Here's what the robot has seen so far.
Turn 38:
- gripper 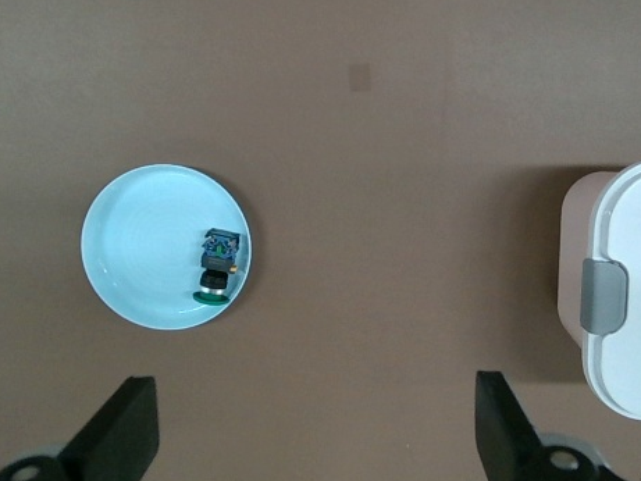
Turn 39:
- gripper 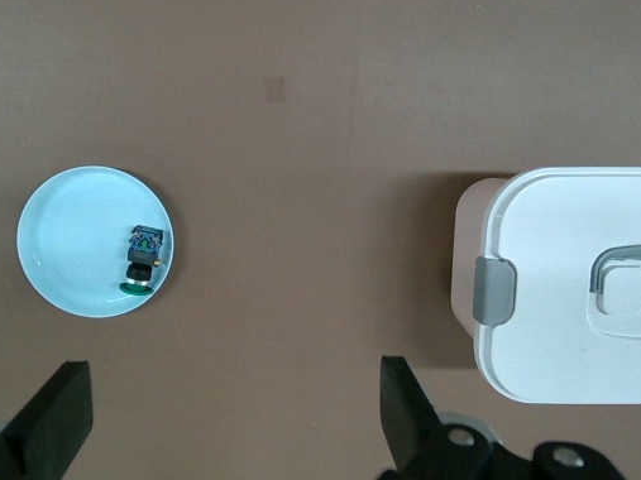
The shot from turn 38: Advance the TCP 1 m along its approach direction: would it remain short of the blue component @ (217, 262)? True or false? False
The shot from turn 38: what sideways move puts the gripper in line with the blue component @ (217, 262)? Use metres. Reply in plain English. Compared with the fingertips, the blue component @ (217, 262) sits off to the side by 0.136 m left.
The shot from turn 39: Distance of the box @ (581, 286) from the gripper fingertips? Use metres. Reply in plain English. Measured from the fingertips, the box @ (581, 286) is 0.431 m away.
